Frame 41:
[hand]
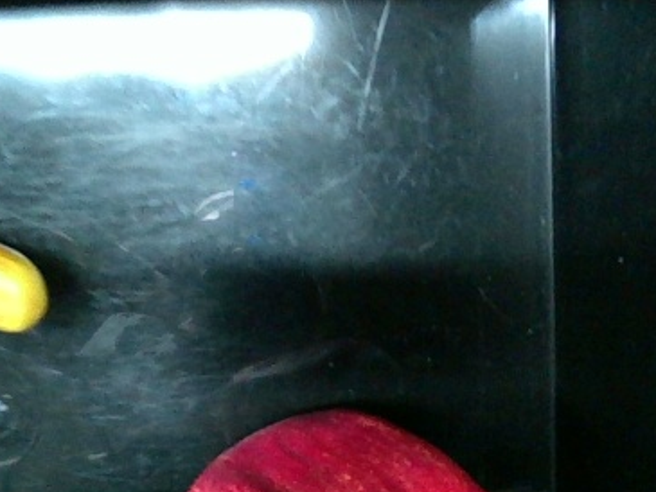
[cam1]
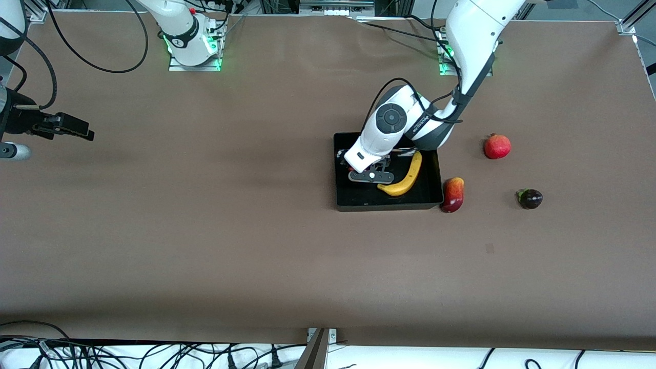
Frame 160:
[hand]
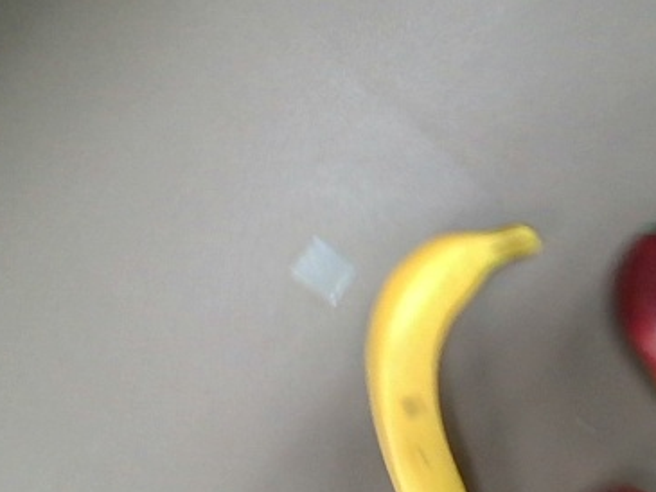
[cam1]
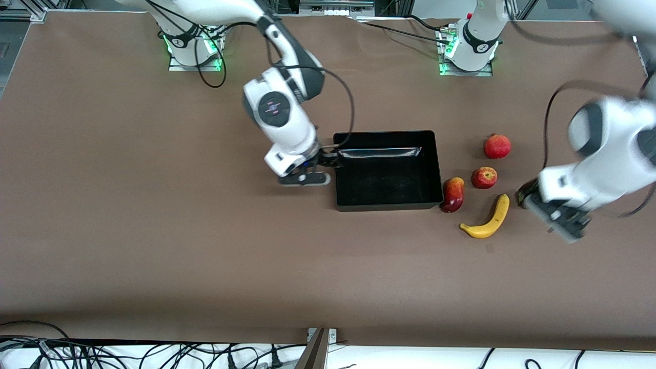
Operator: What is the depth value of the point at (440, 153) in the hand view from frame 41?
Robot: Roughly 18.1 cm from the viewpoint.
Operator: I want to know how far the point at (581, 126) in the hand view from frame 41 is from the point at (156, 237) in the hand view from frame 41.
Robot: About 10.8 cm, straight-line.
